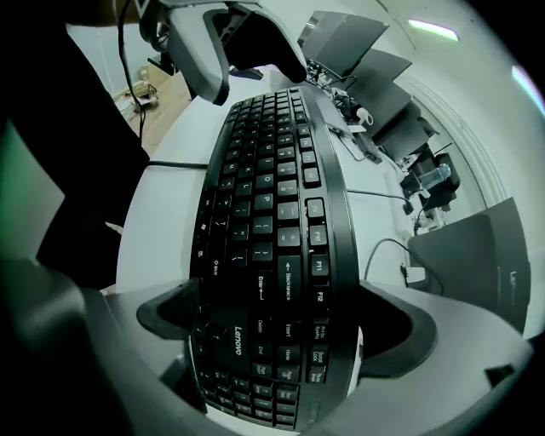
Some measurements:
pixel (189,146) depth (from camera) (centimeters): 15.5
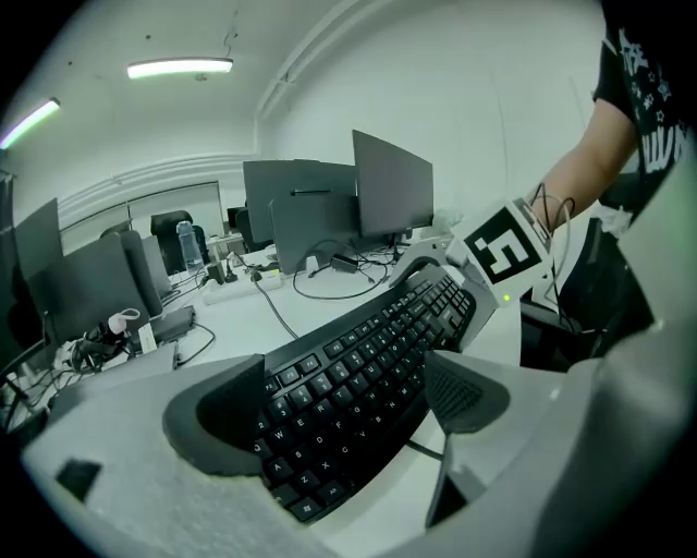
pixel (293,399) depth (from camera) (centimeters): 10.2
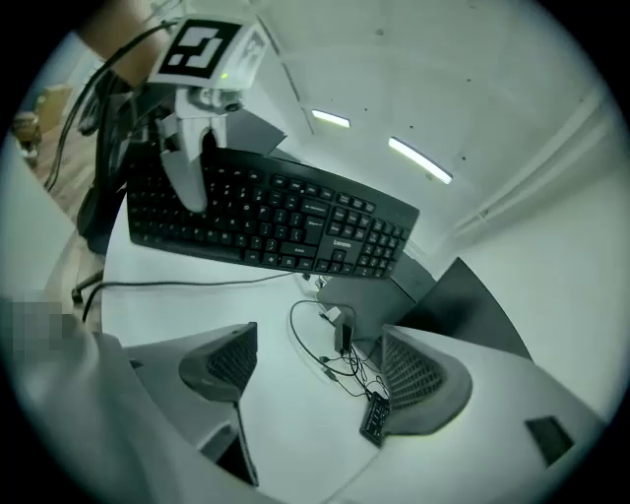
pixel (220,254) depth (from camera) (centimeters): 17.2
